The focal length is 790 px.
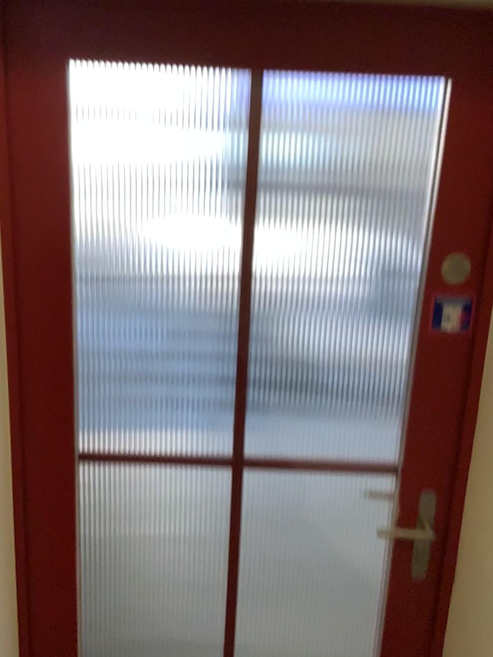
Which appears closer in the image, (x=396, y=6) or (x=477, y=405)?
(x=396, y=6)

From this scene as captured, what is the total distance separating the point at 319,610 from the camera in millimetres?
2875

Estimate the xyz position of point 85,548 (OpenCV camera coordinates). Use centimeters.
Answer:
(-68, 93, 332)

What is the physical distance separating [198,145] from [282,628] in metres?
1.91

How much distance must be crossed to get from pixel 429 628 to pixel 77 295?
3.86ft

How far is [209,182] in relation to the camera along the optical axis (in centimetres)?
165

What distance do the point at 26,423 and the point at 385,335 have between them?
1592 mm

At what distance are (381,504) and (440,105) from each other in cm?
94

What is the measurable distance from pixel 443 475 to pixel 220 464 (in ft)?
1.70

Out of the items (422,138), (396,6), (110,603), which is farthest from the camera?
(110,603)

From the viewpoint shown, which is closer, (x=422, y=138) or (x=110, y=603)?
(x=422, y=138)

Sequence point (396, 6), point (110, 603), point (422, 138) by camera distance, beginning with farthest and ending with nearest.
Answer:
point (110, 603) > point (422, 138) > point (396, 6)

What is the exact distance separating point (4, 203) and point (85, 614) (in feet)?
6.34

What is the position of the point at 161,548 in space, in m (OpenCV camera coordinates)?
(-0.35, 0.92, 3.30)

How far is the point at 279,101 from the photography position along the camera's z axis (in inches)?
63.1

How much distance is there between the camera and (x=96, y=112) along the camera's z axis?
1.58 meters

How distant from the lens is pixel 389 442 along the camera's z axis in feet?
9.63

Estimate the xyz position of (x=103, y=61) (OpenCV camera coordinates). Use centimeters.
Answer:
(-28, -52, 152)

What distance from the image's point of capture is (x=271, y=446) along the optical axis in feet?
9.30

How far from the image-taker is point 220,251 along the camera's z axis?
172 cm

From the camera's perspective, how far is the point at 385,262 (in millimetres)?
2609

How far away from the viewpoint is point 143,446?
1846mm
